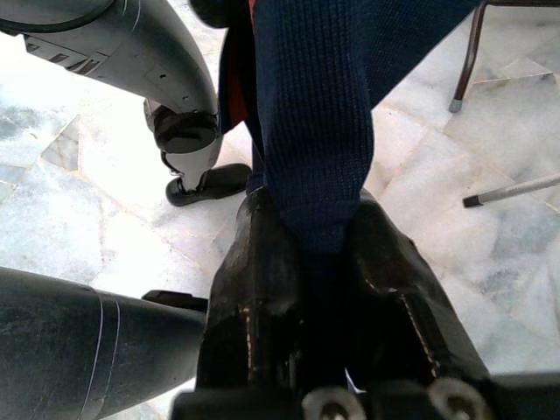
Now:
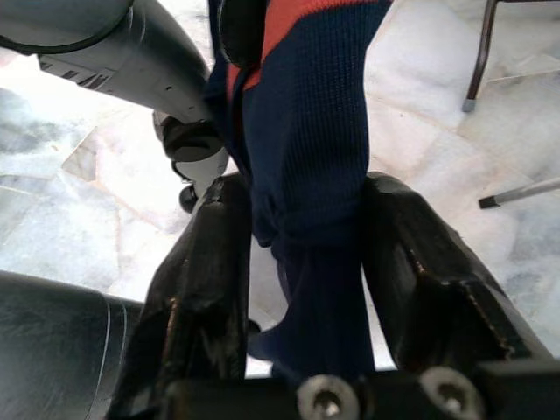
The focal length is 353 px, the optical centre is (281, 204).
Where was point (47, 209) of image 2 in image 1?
[25, 199]
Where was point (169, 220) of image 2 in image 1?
[154, 213]
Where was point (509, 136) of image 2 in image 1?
[493, 138]
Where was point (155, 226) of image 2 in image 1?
[140, 219]
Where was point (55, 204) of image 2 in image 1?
[34, 194]
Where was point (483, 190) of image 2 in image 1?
[467, 189]
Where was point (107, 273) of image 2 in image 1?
[89, 266]
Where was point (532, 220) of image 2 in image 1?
[512, 220]
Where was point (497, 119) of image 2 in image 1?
[482, 120]
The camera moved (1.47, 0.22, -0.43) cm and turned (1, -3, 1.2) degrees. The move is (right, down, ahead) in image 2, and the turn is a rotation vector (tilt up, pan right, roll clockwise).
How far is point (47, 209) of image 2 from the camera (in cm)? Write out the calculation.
Same point in image 1: (25, 199)
Lens distortion: small
With the camera's turn undone = (25, 199) rotated by (-1, 3, -1.2) degrees = (52, 210)
Parallax in x = 52 - 47 = 5 px, too small to triangulate
Depth: about 83.0 cm
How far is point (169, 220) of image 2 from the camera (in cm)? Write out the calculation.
Same point in image 1: (154, 213)
Lens distortion: small
With the camera's turn undone = (154, 213) rotated by (-1, 3, -1.2) degrees = (175, 221)
Parallax in x = 175 - 169 = 6 px, too small to triangulate
Depth: about 80.6 cm
